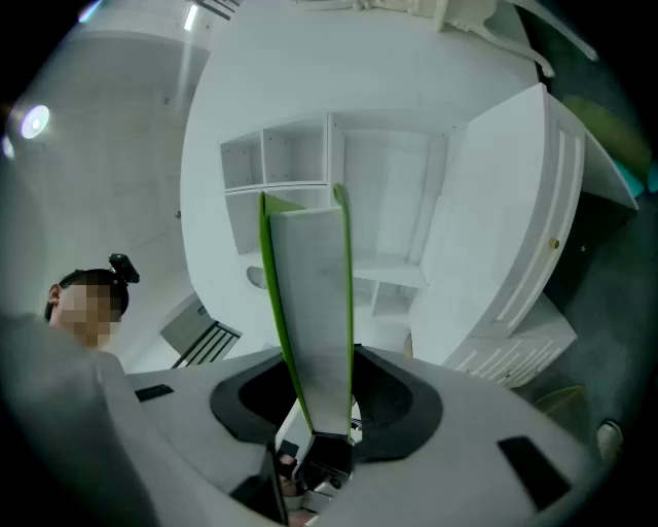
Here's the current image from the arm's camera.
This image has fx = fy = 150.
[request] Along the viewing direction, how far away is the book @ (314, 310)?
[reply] Roughly 78 millimetres.
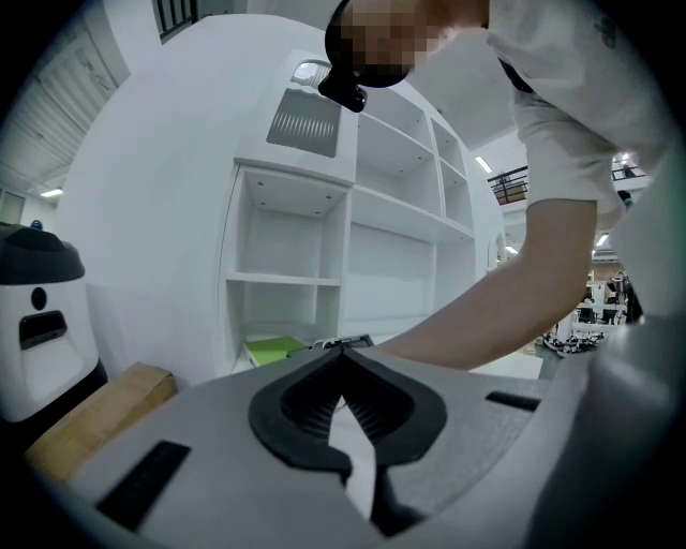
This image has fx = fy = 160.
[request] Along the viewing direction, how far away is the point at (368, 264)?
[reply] Roughly 701 millimetres.
